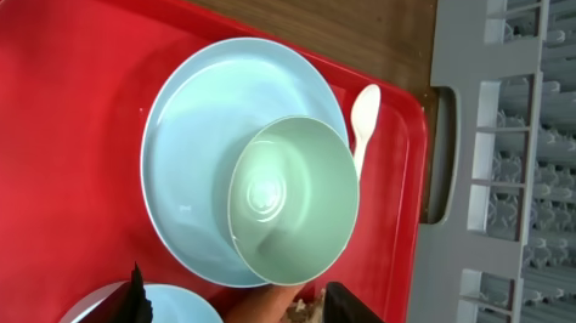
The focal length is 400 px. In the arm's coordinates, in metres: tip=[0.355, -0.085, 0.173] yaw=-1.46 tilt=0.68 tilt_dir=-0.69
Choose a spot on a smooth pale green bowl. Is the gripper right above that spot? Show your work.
Smooth pale green bowl: pixel (293, 197)
Where the gripper would land: (92, 212)
Gap right in the picture ≈ 0.161 m
Gap up in the picture ≈ 0.004 m
Picture right, in the arm's axes = (cos(yaw), sin(yaw)) = (cos(-1.46), sin(-1.46)) = (0.111, -0.994)
Picture up, in the arm's axes = (-sin(yaw), cos(yaw)) = (0.994, 0.111)
Move = gap right × picture right + gap up × picture up = 0.161 × (0.111, -0.994) + 0.004 × (0.994, 0.111) = (0.022, -0.160) m
Target = tip + move = (0.355, -0.085) + (0.022, -0.160) = (0.377, -0.245) m
Length of the move = √(0.022² + (-0.160)²) = 0.162 m
Lined up (within 0.02 m)? 0.162 ≥ 0.02, so no
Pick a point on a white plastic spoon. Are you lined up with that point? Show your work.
White plastic spoon: pixel (370, 98)
Where the gripper would land: (92, 212)
Gap right in the picture ≈ 0.242 m
Gap up in the picture ≈ 0.093 m
Picture right, in the arm's axes = (cos(yaw), sin(yaw)) = (cos(-1.46), sin(-1.46)) = (0.111, -0.994)
Picture up, in the arm's axes = (-sin(yaw), cos(yaw)) = (0.994, 0.111)
Move = gap right × picture right + gap up × picture up = 0.242 × (0.111, -0.994) + 0.093 × (0.994, 0.111) = (0.119, -0.230) m
Target = tip + move = (0.355, -0.085) + (0.119, -0.230) = (0.474, -0.315) m
Length of the move = √(0.119² + (-0.230)²) = 0.259 m
Lined up (within 0.02 m)? 0.259 ≥ 0.02, so no
